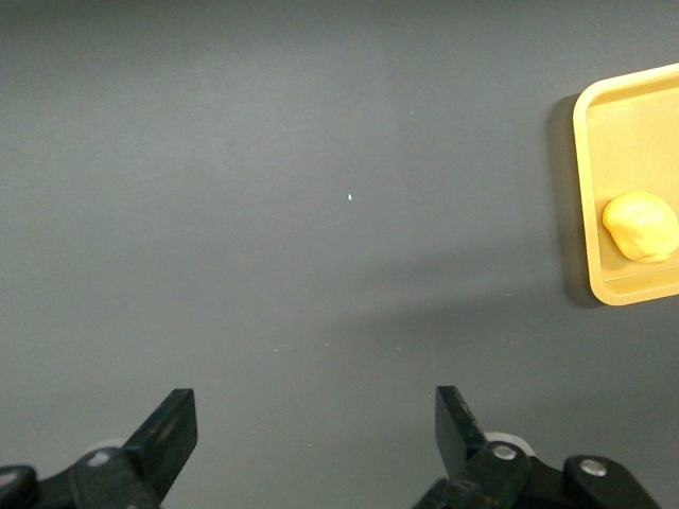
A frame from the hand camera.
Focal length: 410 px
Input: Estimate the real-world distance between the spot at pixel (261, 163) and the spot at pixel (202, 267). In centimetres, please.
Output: 15.0
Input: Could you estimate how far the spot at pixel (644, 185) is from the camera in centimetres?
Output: 49.3
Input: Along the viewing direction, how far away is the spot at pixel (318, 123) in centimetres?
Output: 48.2
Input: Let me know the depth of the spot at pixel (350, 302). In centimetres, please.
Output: 52.2
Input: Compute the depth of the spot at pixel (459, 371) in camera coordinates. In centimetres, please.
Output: 54.0
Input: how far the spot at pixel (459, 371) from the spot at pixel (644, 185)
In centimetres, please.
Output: 32.1
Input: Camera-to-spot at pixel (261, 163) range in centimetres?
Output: 49.1
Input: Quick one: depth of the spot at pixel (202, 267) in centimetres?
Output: 51.4
